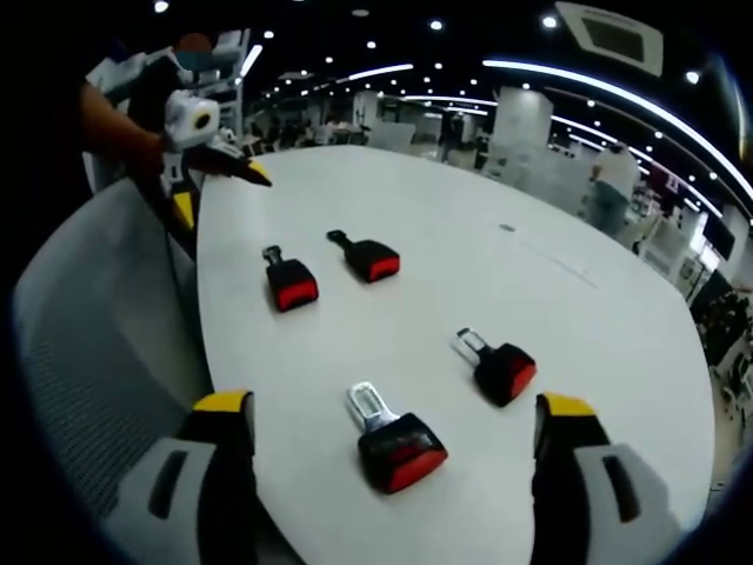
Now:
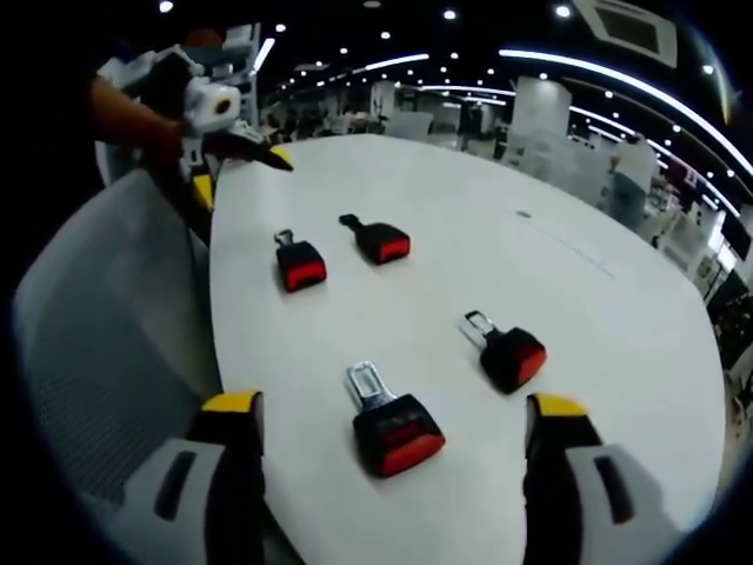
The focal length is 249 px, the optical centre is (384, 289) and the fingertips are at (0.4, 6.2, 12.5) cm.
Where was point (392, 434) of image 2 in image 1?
[397, 452]
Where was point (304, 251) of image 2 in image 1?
[294, 269]
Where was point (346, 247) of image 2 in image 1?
[336, 264]
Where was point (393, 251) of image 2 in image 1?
[383, 269]
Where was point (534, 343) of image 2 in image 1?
[525, 357]
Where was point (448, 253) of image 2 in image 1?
[436, 270]
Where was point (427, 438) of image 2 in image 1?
[431, 454]
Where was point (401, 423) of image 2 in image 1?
[406, 441]
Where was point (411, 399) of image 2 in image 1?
[412, 418]
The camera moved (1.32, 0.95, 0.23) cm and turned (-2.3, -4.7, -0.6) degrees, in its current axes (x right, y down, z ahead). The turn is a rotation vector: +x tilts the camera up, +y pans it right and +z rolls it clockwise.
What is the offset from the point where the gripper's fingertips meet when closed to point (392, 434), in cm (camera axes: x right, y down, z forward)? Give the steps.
Same point in image 1: (397, 452)
Lens distortion: noticeable, but triangulation still works here
Without the rotation = (397, 452) rotated by (2.3, 4.7, 0.6) degrees = (415, 439)
Shift in x = 415 − 392 = 23 px
Pixels from centre = 415 − 384 = 31 px
Depth = (focal length × move right − pixels from centre × move ahead) ÷ shift = (249 × 1.32 − 31 × 0.23) ÷ 23 = (328.68 − 7.13) ÷ 23 = 321.55 ÷ 23 = 14.0 cm
Right of the camera ≈ 0.5 cm
Down from the camera ≈ 9.3 cm
Offset = (right, down, depth) − fingertips = (0.5, 9.3, 14.0) − (0.4, 6.2, 12.5) = (0.1, 3.1, 1.5) cm
Would closing now pinch that exact spot? no
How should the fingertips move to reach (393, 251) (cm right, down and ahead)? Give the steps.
Same point in image 1: (383, 269)
Lens distortion: small
Without the rotation = (383, 269) rotated by (2.3, 4.7, 0.6) degrees = (404, 259)
Shift in x = 404 − 393 = 11 px
Pixels from centre = 404 − 384 = 20 px
Depth = (focal length × move right − pixels from centre × move ahead) ÷ shift = (249 × 1.32 − 20 × 0.23) ÷ 11 = (328.68 − 4.6) ÷ 11 = 324.08 ÷ 11 = 29.5 cm
Right of the camera = (x − centre x) × depth ÷ focal length = (393 − 384) × 29.5 ÷ 249 = 1.1 cm
Down from the camera = (y − centre y) × depth ÷ focal length = (251 − 289) × 29.5 ÷ 249 = -4.5 cm
Offset = (right, down, depth) − fingertips = (1.1, -4.5, 29.5) − (0.4, 6.2, 12.5) = (0.7, -10.7, 17.0) cm
Would closing now pinch that exact spot? no
